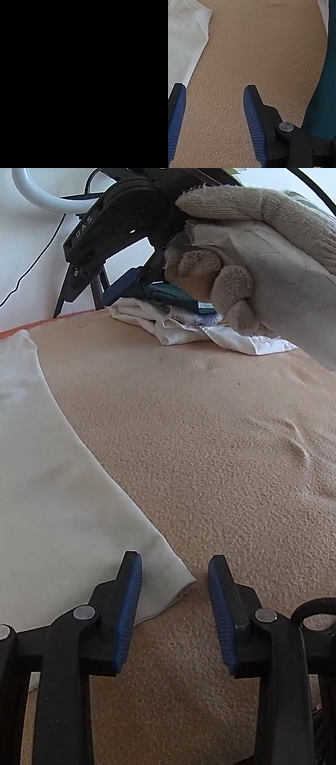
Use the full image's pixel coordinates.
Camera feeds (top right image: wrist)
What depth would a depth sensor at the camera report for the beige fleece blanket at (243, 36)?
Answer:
approx. 22.9 cm
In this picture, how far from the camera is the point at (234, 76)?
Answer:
approx. 21.2 cm
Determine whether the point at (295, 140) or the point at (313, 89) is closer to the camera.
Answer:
the point at (295, 140)
